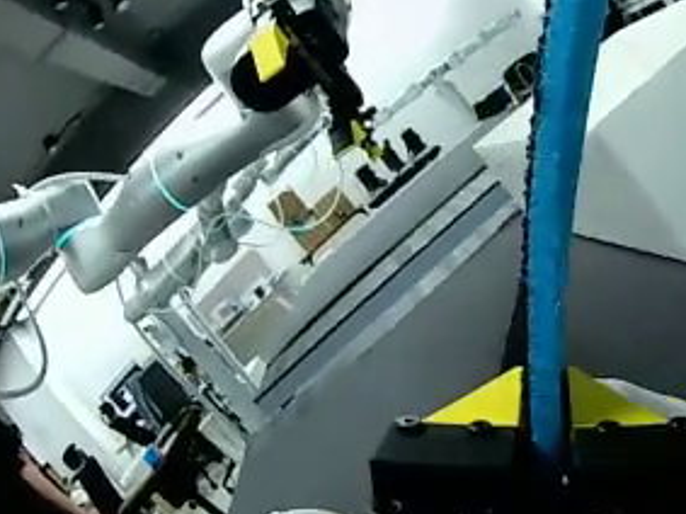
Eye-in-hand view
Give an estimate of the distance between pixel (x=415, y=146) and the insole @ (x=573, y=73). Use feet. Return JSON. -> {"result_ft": 12.8}
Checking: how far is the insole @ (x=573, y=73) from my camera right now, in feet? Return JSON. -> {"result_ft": 0.2}
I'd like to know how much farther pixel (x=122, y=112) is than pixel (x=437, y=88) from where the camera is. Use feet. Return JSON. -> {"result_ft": 2.9}
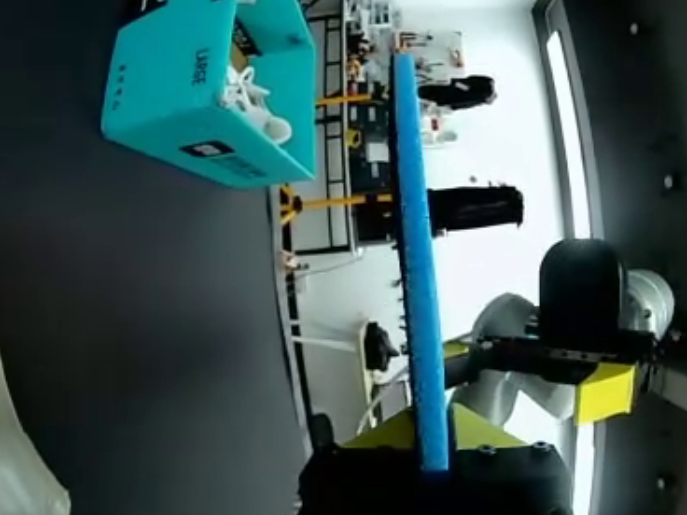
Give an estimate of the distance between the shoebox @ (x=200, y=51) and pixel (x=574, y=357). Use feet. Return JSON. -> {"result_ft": 1.3}
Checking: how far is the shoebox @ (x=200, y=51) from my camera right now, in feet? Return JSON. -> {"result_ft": 1.1}
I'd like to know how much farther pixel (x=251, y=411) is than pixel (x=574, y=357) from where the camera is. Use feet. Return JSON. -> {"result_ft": 1.5}
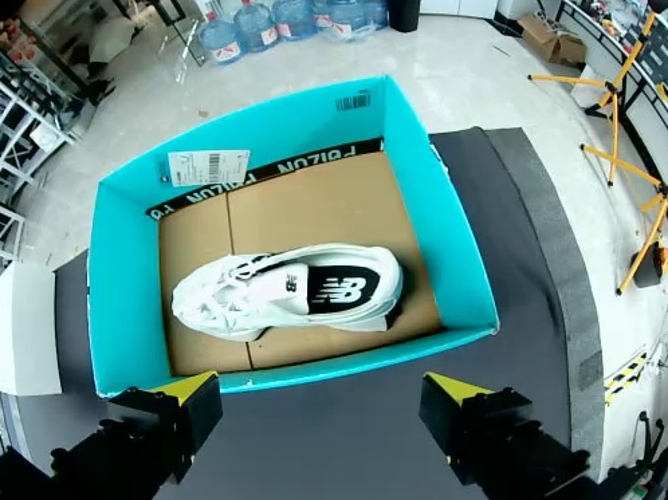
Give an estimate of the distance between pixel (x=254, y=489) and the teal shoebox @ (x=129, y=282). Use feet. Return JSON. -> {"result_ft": 1.1}
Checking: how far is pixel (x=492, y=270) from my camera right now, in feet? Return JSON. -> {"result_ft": 1.1}
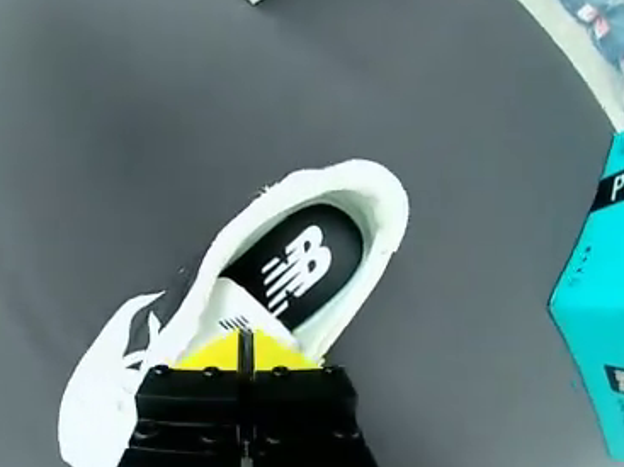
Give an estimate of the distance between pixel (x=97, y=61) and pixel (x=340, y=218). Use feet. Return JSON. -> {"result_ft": 0.8}
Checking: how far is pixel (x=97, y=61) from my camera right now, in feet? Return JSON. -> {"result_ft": 0.8}
